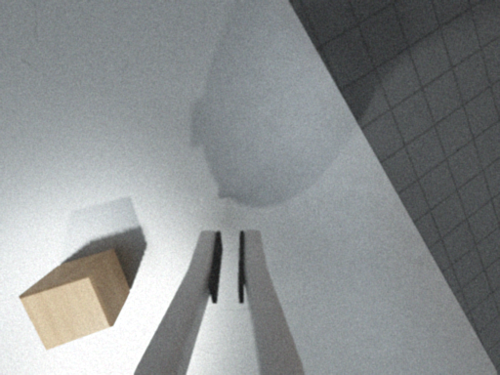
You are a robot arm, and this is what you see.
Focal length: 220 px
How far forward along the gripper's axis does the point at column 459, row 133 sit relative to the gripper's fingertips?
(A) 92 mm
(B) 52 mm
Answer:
(A)
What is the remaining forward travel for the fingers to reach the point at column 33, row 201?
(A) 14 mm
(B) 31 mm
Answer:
(A)
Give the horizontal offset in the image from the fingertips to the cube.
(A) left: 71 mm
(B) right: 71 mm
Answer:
(A)
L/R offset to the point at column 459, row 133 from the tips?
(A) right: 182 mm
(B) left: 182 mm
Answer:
(A)
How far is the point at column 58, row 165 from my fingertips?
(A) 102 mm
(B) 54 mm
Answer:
(A)
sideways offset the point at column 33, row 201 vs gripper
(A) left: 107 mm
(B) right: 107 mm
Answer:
(A)
